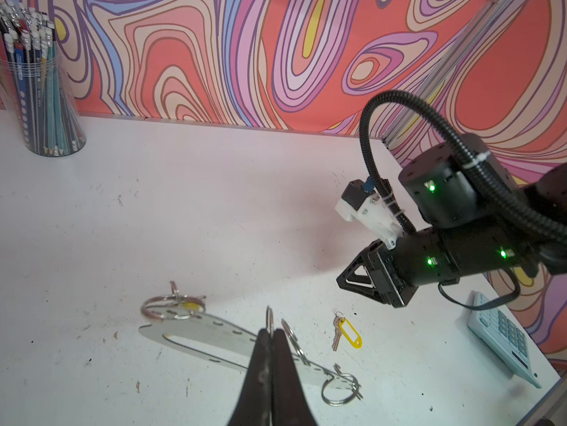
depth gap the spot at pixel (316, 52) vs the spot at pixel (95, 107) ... 102 mm
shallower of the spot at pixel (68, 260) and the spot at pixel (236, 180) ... The spot at pixel (68, 260)
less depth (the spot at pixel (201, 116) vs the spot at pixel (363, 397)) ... The spot at pixel (363, 397)
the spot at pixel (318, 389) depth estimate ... 348 mm
